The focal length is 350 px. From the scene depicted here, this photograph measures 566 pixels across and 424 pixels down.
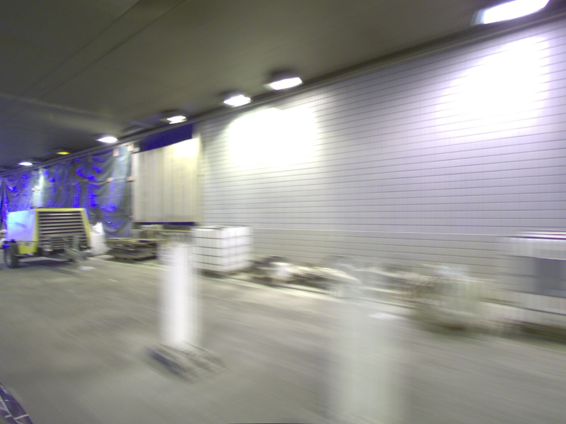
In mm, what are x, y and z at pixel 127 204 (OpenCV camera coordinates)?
(-5930, -267, 13233)

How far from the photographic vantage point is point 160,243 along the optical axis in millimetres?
11474

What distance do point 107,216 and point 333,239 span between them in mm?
10334

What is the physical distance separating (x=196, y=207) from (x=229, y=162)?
6.11 feet

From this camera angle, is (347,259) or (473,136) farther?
(347,259)

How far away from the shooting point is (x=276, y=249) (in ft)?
28.3

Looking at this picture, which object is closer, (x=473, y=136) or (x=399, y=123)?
(x=473, y=136)

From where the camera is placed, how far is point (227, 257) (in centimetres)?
833

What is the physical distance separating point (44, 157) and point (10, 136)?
16.8 ft

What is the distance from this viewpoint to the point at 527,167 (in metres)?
5.50

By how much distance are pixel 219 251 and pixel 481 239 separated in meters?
5.29

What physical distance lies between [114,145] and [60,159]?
540 cm

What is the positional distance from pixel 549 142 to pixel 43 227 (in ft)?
37.8

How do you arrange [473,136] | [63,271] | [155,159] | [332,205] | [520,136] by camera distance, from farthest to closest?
1. [155,159]
2. [63,271]
3. [332,205]
4. [473,136]
5. [520,136]

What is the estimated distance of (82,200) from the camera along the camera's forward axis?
15.6 metres

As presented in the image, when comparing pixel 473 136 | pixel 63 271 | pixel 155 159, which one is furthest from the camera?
pixel 155 159

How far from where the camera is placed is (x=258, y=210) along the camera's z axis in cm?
909

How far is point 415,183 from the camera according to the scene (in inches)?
258

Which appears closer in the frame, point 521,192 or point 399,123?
point 521,192

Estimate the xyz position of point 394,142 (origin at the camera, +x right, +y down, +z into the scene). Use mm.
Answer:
(2147, -1301, 6845)

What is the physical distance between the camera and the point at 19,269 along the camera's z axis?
9.86 meters

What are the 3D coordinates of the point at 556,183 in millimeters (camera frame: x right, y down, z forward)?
(4011, -407, 5296)

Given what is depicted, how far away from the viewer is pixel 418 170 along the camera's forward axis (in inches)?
259
